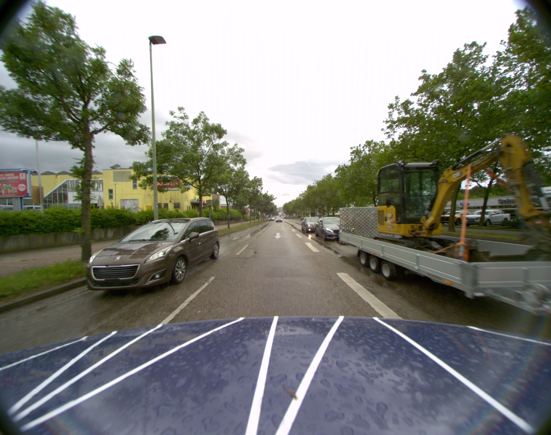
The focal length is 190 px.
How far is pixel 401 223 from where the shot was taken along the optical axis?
4607mm

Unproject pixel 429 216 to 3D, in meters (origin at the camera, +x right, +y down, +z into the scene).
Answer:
(3.33, -0.06, 4.21)

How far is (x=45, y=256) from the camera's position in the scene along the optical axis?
8165 millimetres

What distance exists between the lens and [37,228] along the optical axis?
939cm

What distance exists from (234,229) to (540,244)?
900 inches

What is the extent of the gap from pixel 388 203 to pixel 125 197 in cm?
4917

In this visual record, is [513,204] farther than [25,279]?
No

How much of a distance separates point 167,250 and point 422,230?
19.5 feet

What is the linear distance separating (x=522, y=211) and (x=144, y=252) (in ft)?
21.6

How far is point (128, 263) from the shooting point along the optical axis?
3.99m

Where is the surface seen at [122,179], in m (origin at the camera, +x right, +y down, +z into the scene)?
(-31.84, -8.24, 40.13)

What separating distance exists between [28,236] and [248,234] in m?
13.3

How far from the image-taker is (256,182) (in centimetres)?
3800

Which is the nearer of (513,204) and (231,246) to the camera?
(513,204)

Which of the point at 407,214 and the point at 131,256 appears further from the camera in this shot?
the point at 407,214

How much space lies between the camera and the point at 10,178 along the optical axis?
20487 mm

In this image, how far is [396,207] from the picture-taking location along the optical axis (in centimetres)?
491

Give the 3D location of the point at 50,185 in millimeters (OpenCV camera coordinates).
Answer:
(-52011, -7731, 44550)

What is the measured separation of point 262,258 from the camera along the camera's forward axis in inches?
307

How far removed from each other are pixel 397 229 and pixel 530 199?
89.9 inches

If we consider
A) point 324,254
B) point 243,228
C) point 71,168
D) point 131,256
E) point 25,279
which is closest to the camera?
point 131,256

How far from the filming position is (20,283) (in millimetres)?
4470

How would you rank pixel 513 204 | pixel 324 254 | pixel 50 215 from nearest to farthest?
pixel 513 204 → pixel 324 254 → pixel 50 215
